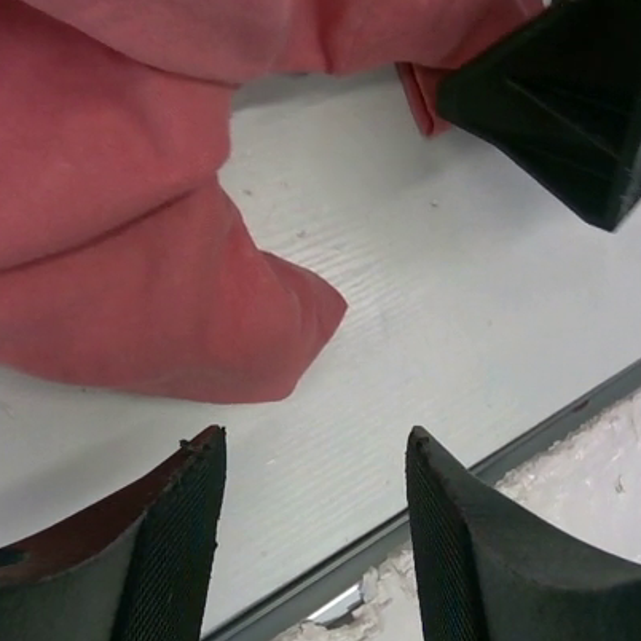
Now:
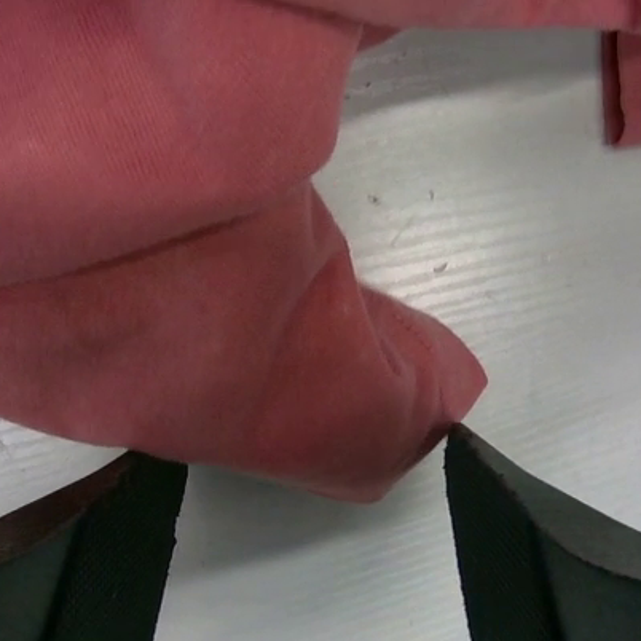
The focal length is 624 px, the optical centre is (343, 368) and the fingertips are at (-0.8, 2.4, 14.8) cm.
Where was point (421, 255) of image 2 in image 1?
[287, 227]
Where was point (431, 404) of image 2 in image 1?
[314, 320]
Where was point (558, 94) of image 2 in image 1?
[353, 107]
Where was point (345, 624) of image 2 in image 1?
[284, 509]
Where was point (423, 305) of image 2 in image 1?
[295, 260]
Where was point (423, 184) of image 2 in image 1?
[278, 178]
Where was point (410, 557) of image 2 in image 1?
[320, 447]
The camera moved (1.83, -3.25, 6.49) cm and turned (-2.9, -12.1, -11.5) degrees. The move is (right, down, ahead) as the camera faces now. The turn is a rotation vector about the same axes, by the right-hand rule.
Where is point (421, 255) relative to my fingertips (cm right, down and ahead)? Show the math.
In image 1: (287, 227)
Lens distortion: small
With the camera's turn undone = (287, 227) rotated by (2.9, 12.1, 11.5) degrees = (452, 197)
Disparity in y = 197 - 255 = -58 px
Pixels from centre = 197 - 368 = -171 px
Depth = (focal length × move down - pixels from centre × move ahead) / disparity = (624 × (-3.25) - (-171) × 6.49) / (-58) = (-2028 - (-1109.79)) / (-58) = -918.21 / (-58) = 15.8 cm
Right of the camera = (x - centre x) × depth / focal length = (421 - 343) × 15.8 / 624 = 2.0 cm
Down from the camera = (y - centre y) × depth / focal length = (255 - 368) × 15.8 / 624 = -2.9 cm
From the fingertips = (right, down, depth) - fingertips = (2.0, -2.9, 15.8) - (-0.8, 2.4, 14.8) = (2.8, -5.3, 1.0) cm
If I closed now, would that point be between the fingertips? no
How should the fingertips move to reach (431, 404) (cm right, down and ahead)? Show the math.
In image 1: (314, 320)
Lens distortion: small
With the camera's turn undone = (314, 320) rotated by (2.9, 12.1, 11.5) degrees = (460, 296)
Disparity in y = 296 - 404 = -108 px
Pixels from centre = 296 - 368 = -72 px
Depth = (focal length × move down - pixels from centre × move ahead) / disparity = (624 × (-3.25) - (-72) × 6.49) / (-108) = (-2028 - (-467.28)) / (-108) = -1560.72 / (-108) = 14.5 cm
Right of the camera = (x - centre x) × depth / focal length = (431 - 343) × 14.5 / 624 = 2.0 cm
Down from the camera = (y - centre y) × depth / focal length = (404 - 368) × 14.5 / 624 = 0.8 cm
From the fingertips = (right, down, depth) - fingertips = (2.0, 0.8, 14.5) - (-0.8, 2.4, 14.8) = (2.8, -1.6, -0.3) cm
If I closed now, would that point be between the fingertips? maybe
